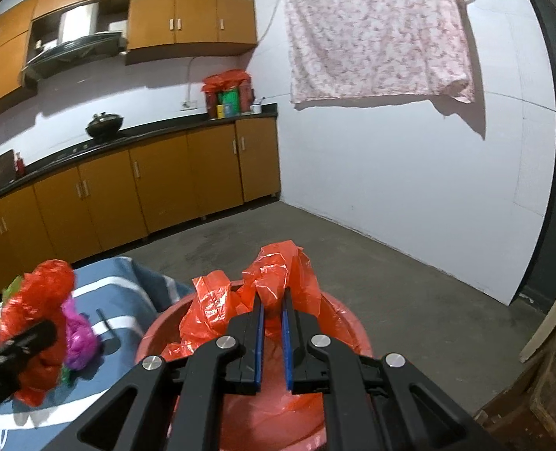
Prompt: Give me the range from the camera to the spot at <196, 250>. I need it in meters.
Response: Close to 1.456 m.

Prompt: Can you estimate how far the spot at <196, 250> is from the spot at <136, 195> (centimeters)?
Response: Roughly 57.2 cm.

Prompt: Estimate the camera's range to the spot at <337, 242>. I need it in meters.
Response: Roughly 1.434 m.

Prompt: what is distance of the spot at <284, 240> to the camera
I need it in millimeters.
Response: Its depth is about 1514 mm.

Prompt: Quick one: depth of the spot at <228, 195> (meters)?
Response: Depth: 1.842 m.

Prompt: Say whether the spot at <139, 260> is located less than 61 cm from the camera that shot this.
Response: nope

